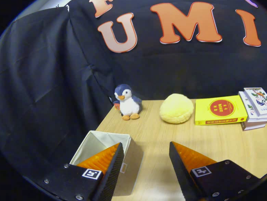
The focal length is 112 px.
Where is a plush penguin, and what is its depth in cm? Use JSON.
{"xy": [127, 102], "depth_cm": 62.6}
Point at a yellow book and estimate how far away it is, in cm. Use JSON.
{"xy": [220, 110], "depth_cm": 45.7}
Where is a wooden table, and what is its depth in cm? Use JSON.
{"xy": [224, 142], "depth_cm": 35.7}
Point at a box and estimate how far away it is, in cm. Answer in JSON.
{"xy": [97, 142], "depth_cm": 42.8}
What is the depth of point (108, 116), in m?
0.74
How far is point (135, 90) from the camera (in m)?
0.92
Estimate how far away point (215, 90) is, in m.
0.63
